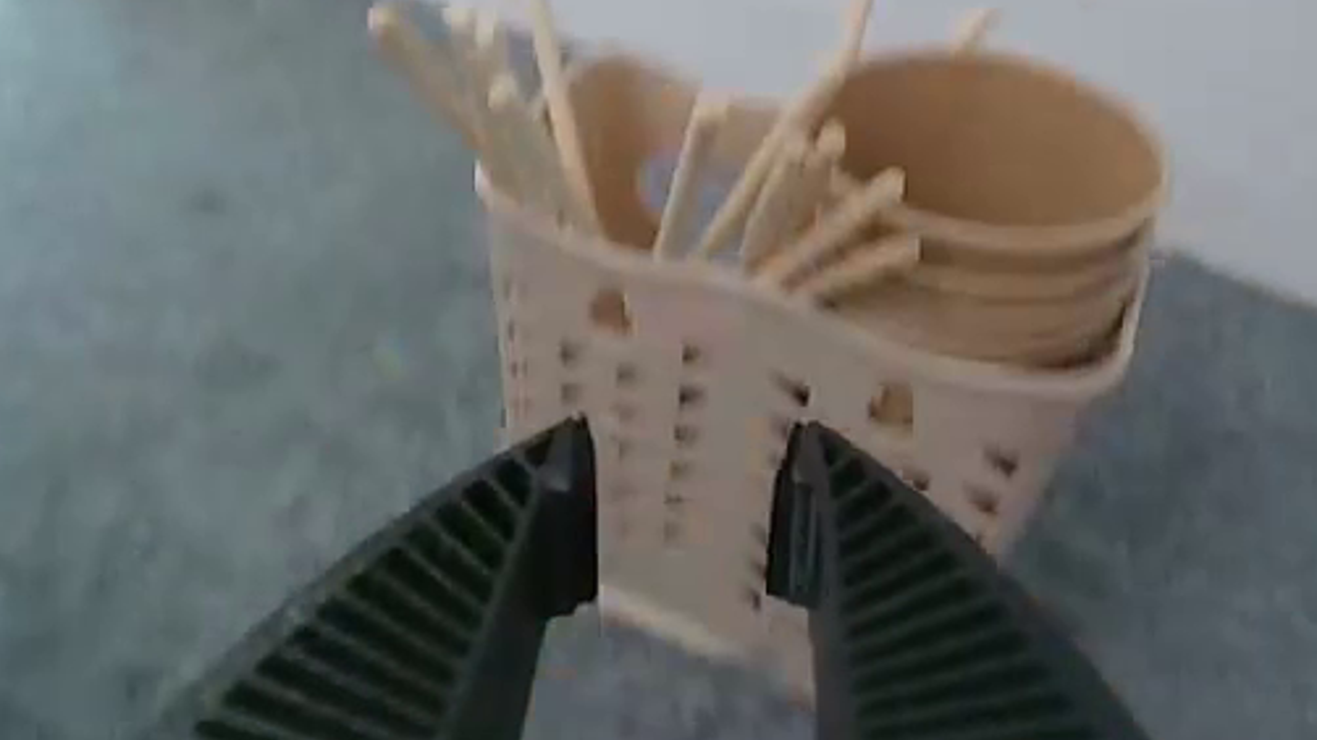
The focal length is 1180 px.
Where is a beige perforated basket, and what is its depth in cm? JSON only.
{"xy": [688, 363], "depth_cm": 27.5}
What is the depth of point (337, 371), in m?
0.425
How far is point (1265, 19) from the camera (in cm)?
45.0
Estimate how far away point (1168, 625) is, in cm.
37.6
